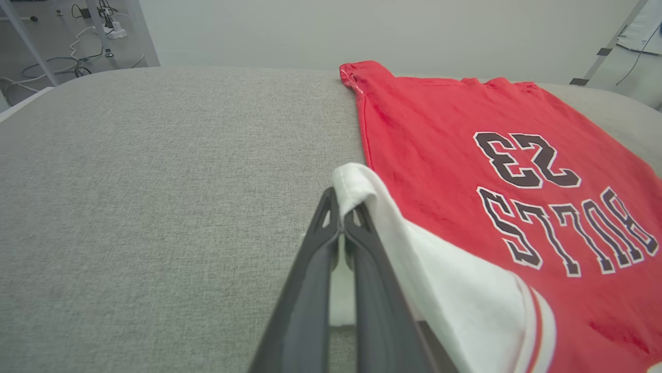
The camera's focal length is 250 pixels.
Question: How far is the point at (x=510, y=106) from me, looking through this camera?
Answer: About 13.0 inches

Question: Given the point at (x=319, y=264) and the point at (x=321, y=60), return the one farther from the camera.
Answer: The point at (x=321, y=60)

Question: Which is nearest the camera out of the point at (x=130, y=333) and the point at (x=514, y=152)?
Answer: The point at (x=130, y=333)

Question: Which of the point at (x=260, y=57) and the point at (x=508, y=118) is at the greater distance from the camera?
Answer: The point at (x=260, y=57)

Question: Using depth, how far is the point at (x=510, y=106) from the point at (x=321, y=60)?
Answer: About 17.1 inches

